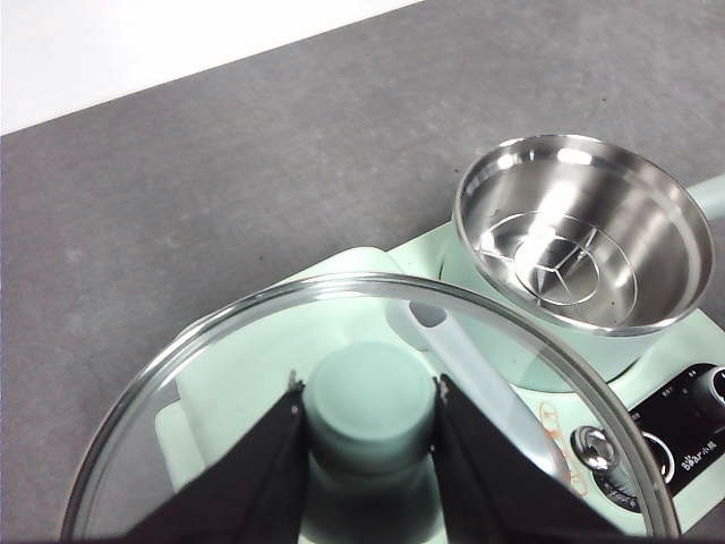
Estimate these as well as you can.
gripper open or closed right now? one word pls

Closed

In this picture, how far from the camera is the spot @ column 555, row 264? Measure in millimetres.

383

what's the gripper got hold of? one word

Lid

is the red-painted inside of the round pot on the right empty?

The inside of that pot is bare shiny metal, not red, and it looks empty.

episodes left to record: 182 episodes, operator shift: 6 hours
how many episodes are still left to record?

182 episodes

